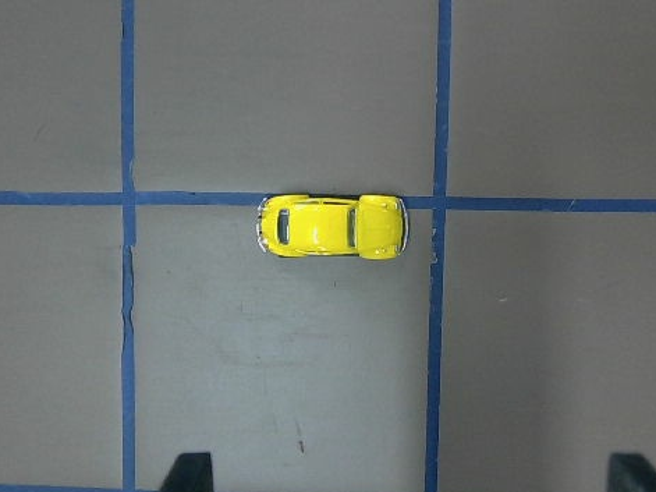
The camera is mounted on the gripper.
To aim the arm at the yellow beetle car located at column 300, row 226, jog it 52 mm to the left and 32 mm up.
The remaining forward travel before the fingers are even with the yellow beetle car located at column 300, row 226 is 306 mm.
